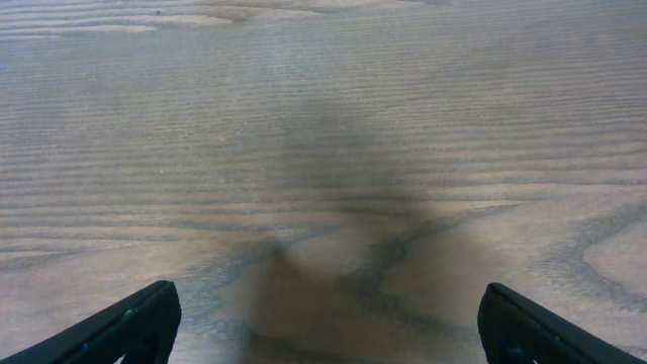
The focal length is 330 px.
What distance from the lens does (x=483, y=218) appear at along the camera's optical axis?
0.605 ft

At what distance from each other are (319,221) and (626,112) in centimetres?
21.5

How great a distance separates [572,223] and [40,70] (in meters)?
0.38

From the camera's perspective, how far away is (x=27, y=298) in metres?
0.17

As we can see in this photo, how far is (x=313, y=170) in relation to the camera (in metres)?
0.20

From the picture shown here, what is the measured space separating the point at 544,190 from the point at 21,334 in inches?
11.47

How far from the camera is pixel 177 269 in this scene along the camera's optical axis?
17.6cm

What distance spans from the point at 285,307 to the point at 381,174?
93 mm

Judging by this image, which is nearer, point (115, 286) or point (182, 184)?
point (115, 286)

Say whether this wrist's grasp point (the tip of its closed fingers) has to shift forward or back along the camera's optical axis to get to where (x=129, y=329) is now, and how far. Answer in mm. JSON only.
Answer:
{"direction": "back", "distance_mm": 22}

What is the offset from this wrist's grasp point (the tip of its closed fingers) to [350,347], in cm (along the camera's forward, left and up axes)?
(6.2, -1.2, -4.6)

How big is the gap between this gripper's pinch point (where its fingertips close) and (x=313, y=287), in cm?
7.8

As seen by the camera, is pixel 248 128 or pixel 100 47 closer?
pixel 248 128

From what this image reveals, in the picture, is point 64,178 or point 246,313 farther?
point 64,178

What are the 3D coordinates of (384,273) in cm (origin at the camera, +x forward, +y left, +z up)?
(17.3, -3.1, -4.8)

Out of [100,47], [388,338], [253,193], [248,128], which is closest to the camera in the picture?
[388,338]

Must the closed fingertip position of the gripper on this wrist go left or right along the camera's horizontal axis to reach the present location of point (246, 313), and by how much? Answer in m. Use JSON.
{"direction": "left", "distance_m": 0.040}

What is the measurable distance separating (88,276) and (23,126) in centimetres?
12.7

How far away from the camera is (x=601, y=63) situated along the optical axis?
0.23 meters

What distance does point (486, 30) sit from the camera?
252 millimetres

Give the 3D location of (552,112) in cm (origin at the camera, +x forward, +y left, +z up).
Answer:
(21.6, -15.0, 4.6)

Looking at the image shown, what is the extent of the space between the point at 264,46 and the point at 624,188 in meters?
0.25

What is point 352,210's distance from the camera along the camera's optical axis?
18.9cm

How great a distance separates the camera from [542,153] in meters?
0.20

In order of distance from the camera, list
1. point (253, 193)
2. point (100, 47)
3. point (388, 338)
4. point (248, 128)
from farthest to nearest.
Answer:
1. point (100, 47)
2. point (248, 128)
3. point (253, 193)
4. point (388, 338)

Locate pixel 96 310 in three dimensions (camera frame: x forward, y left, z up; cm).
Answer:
(16.8, 11.9, -6.6)

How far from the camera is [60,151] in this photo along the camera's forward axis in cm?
21.2
